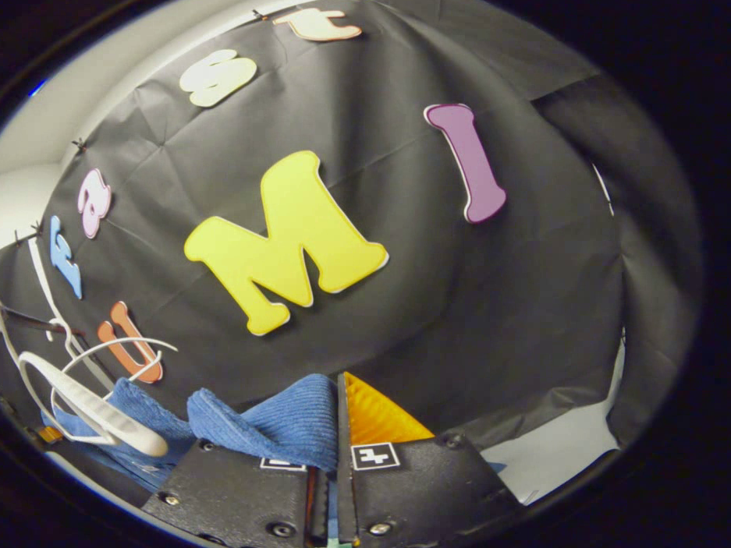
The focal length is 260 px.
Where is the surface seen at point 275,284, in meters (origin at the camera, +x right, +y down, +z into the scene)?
(-0.169, 0.023, 0.446)

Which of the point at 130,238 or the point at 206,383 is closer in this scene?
the point at 130,238

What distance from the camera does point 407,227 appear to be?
1.478 ft

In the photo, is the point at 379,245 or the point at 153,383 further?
the point at 153,383

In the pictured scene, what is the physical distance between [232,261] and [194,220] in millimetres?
138

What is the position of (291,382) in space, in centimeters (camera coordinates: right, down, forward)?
(-16.4, 28.6, 51.1)

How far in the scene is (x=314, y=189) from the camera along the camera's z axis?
0.417 metres

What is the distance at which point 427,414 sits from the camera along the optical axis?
0.608 meters

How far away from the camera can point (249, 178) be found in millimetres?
412

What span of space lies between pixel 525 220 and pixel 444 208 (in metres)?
0.222

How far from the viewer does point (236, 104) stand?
0.375m

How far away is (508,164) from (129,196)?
3.008 feet

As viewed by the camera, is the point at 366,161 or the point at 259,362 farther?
the point at 259,362

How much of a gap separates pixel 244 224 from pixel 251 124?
251 millimetres

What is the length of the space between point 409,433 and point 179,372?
2.352ft

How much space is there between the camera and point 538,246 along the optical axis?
49.6cm

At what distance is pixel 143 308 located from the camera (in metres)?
0.451

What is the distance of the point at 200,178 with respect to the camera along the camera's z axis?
402mm

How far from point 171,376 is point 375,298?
0.646m

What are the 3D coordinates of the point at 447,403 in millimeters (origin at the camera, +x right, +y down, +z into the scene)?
(252, 418, 608)

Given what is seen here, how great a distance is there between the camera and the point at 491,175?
44.8 centimetres
